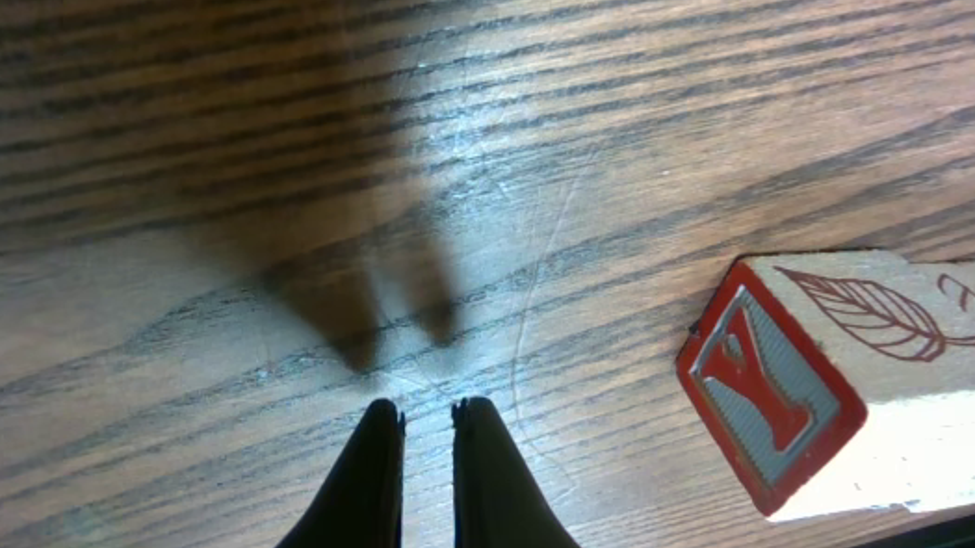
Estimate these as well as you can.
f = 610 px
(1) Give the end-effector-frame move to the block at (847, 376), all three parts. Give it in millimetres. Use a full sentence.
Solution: For the tool tip to get to the block at (847, 376), move it 57 millimetres to the right, 18 millimetres up and 9 millimetres back.
